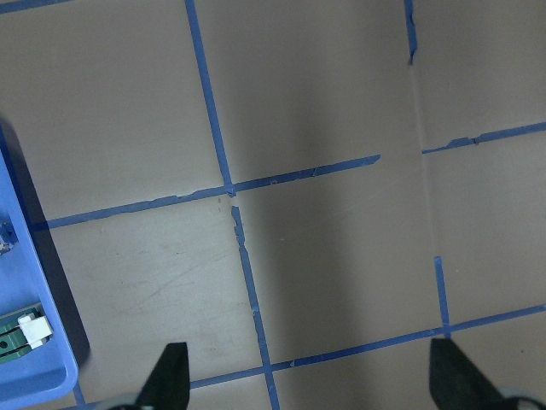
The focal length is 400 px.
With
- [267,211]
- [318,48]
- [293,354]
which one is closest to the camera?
[318,48]

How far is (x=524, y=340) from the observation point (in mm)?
557

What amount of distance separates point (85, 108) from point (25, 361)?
322 millimetres

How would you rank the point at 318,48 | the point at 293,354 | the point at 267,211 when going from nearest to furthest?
the point at 318,48
the point at 267,211
the point at 293,354

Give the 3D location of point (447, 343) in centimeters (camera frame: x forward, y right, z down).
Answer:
(13.2, 5.6, 4.6)

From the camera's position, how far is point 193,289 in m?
0.499

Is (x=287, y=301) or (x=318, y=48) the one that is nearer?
(x=318, y=48)

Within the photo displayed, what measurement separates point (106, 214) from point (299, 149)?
0.239m

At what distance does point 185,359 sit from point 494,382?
589mm

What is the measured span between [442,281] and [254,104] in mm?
331

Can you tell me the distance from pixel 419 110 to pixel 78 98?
0.386 metres

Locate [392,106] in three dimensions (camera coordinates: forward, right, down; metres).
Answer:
(0.464, 0.131, -0.115)

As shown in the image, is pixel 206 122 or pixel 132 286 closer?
pixel 206 122

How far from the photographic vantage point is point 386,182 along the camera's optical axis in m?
0.486

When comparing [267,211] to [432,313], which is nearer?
[267,211]

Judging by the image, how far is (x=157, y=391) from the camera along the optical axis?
109 millimetres

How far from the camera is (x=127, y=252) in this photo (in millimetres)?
481

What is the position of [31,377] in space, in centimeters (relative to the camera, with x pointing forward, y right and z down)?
(49.5, -30.8, 21.4)

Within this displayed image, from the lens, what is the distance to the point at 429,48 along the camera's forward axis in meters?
0.452

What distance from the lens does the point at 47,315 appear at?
0.463 meters

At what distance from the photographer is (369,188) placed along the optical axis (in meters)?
0.486

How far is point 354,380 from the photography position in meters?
0.549

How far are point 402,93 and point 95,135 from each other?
1.153ft
